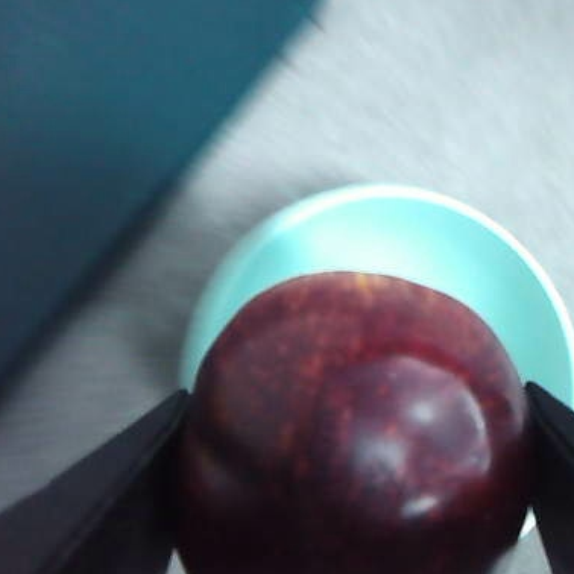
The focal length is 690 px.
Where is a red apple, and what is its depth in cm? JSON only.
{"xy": [356, 466], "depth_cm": 9.0}
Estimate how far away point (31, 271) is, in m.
0.263
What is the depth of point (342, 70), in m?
0.309
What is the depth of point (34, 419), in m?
0.248
